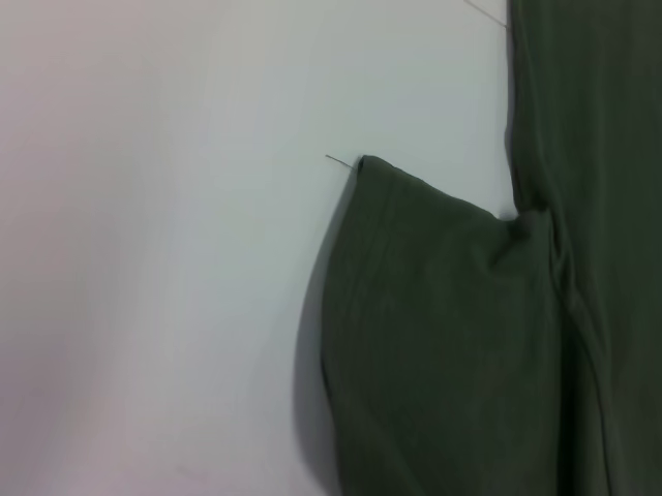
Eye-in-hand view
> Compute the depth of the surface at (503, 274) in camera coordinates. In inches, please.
10.5 in
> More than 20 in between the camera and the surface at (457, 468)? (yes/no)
no
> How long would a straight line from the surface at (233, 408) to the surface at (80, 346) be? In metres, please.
0.047 m
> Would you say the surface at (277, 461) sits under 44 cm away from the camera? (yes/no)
yes
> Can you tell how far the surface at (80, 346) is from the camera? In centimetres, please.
17.4 cm
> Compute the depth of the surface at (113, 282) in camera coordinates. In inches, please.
7.3 in
